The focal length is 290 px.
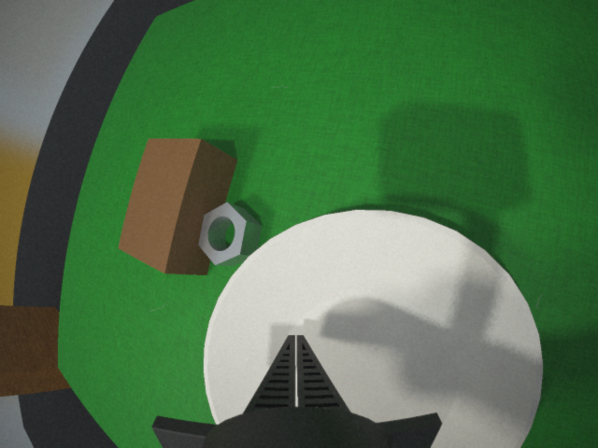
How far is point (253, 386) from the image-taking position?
147 millimetres

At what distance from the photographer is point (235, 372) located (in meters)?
0.148

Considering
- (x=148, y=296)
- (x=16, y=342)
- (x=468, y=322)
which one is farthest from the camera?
(x=16, y=342)

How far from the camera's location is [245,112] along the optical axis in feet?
0.640

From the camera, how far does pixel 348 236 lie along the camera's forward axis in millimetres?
131

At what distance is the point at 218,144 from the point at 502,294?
0.638 ft

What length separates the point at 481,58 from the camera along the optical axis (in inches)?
5.20

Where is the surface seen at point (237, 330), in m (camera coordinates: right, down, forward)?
(-0.033, 0.058, 0.150)

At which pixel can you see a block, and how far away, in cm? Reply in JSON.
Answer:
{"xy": [175, 203], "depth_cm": 15.7}

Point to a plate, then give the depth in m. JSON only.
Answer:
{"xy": [384, 326], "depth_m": 0.132}

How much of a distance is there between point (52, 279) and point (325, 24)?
287.0cm

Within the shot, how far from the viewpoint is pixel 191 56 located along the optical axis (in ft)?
0.791

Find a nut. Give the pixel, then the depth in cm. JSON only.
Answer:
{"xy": [218, 233], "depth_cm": 17.7}

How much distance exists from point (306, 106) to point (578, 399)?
23.5 cm

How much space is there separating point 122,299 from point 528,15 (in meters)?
0.388

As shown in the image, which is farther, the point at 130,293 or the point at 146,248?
the point at 130,293

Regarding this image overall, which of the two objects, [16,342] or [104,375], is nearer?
[104,375]

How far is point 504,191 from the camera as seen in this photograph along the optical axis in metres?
0.120

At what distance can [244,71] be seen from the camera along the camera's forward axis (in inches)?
8.05

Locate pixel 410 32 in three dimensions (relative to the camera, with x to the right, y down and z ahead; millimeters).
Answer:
(73, -125, 153)
